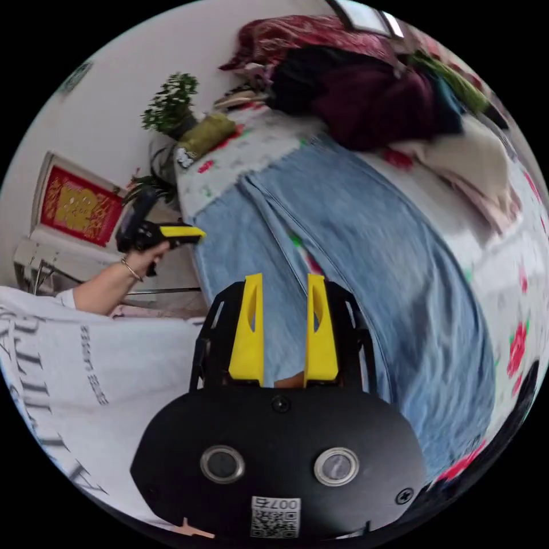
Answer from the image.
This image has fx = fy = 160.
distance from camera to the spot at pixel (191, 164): 24.9in
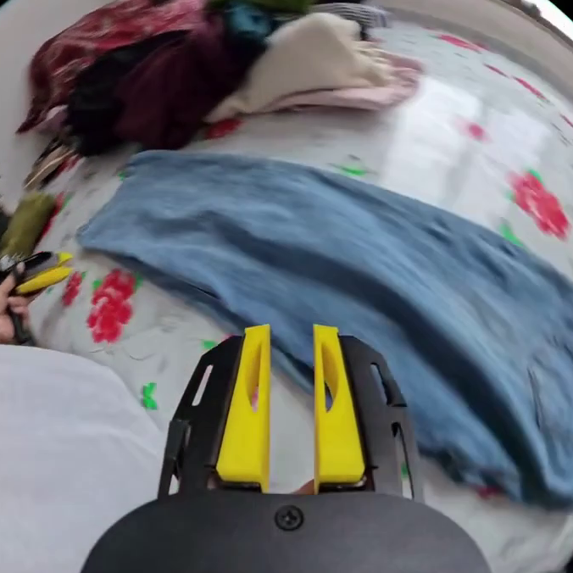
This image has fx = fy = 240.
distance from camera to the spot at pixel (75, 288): 16.6in
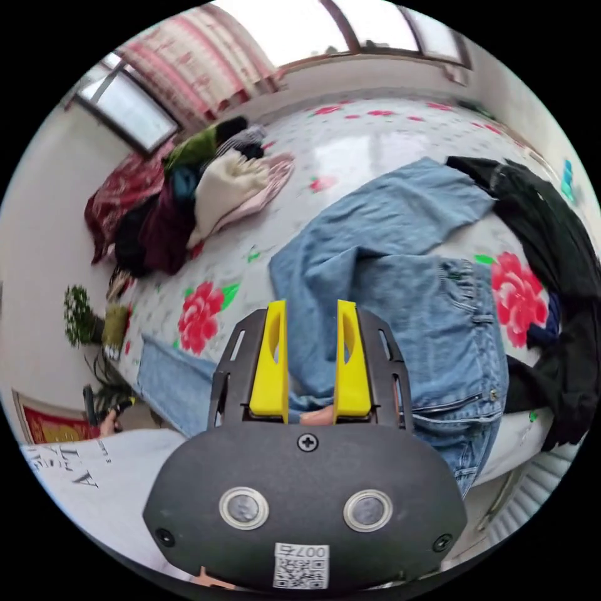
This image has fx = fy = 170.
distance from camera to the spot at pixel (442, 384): 8.7in
